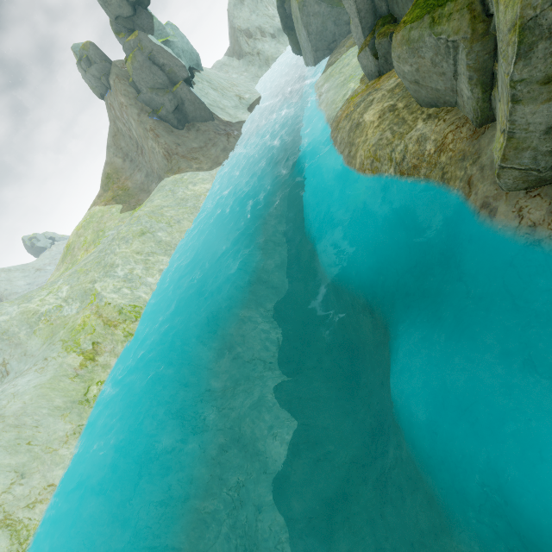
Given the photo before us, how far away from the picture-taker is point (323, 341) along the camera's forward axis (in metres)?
18.4

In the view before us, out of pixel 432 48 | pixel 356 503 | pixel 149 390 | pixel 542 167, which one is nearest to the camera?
pixel 542 167

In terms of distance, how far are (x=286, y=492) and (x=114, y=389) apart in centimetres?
1213

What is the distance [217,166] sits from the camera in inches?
1245

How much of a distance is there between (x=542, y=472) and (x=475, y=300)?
12.2 feet

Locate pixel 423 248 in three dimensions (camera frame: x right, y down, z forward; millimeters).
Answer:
(5175, -951, 9656)

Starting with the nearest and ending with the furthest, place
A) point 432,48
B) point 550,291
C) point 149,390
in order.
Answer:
point 550,291, point 432,48, point 149,390

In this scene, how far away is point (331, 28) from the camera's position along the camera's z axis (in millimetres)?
25281

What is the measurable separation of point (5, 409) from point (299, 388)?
55.9 ft

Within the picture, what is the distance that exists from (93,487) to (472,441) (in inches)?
675

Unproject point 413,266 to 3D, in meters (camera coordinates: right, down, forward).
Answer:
(5.08, -0.33, 10.20)

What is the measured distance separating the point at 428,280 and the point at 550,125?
5.57 m

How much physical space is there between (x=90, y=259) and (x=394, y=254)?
26973 millimetres

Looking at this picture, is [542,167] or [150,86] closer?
[542,167]

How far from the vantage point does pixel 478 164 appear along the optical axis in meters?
7.26

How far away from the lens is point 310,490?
1249 centimetres

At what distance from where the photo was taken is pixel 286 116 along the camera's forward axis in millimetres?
36719

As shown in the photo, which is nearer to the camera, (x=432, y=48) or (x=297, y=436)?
(x=432, y=48)

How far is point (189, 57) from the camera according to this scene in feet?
122

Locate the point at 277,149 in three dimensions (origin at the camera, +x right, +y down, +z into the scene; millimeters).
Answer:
(161, -15680, 34250)

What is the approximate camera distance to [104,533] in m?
12.8

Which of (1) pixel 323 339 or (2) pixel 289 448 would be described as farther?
(1) pixel 323 339

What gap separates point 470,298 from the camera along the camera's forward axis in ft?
24.5
